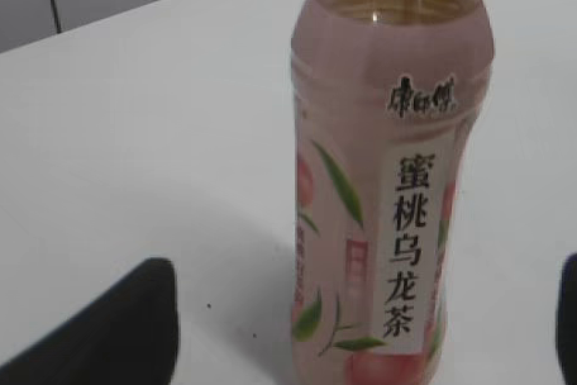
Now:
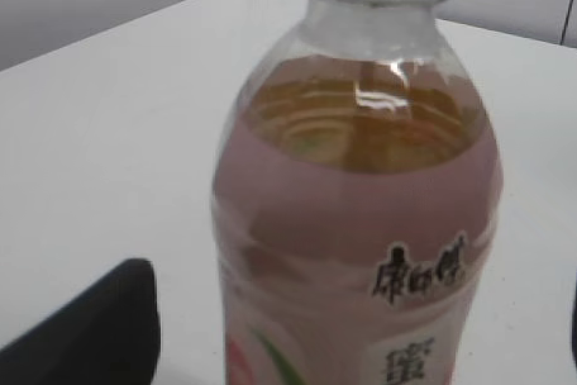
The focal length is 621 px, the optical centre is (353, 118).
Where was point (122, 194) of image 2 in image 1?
[229, 105]
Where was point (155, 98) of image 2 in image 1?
[259, 34]
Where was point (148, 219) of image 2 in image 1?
[249, 125]
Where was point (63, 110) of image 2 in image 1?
[186, 40]
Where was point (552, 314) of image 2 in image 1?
out of view
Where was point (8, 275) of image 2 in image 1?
[142, 153]
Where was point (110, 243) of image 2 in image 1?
[219, 139]
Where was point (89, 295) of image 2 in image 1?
on the gripper
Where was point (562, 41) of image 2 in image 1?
out of view
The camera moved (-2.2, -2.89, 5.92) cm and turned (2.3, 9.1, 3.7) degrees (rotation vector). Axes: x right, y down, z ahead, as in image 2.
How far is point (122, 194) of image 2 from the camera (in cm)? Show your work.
Match in image 1: (229, 105)
Lens distortion: small
With the camera's turn undone = (229, 105) rotated by (-2.3, -9.1, -3.7) degrees = (122, 142)
Shift in y = 142 − 194 = -52 px
Pixels from centre = 142 − 118 = 24 px
Depth = (focal length × move down − pixels from centre × move ahead) ÷ shift = (621 × (-2.89) − 24 × 5.92) ÷ (-52) = (-1794.69 − 142.08) ÷ (-52) = -1936.77 ÷ (-52) = 37.2 cm
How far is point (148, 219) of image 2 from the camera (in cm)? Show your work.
Match in image 1: (249, 125)
Lens distortion: small
With the camera's turn undone = (249, 125) rotated by (-2.3, -9.1, -3.7) degrees = (145, 161)
Shift in y = 161 − 219 = -58 px
Pixels from centre = 161 − 118 = 43 px
Depth = (focal length × move down − pixels from centre × move ahead) ÷ shift = (621 × (-2.89) − 43 × 5.92) ÷ (-58) = (-1794.69 − 254.56) ÷ (-58) = -2049.25 ÷ (-58) = 35.3 cm
